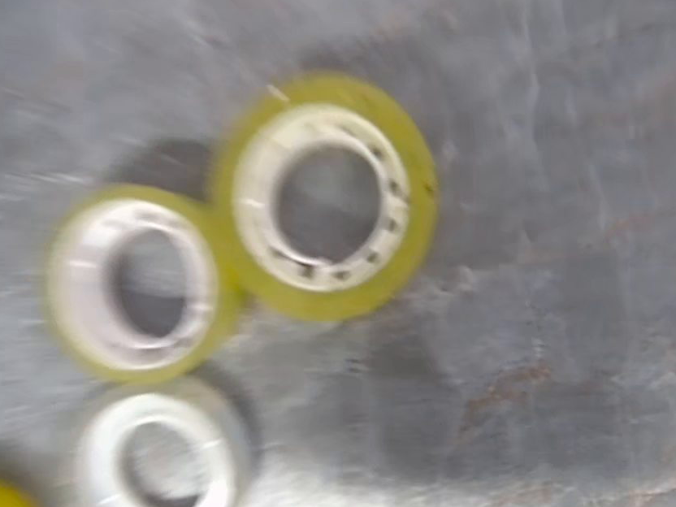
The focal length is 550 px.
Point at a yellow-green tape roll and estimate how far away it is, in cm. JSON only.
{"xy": [325, 111], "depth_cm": 12.1}
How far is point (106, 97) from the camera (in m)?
0.142
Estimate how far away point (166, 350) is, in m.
0.143
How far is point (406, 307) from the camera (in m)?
0.139
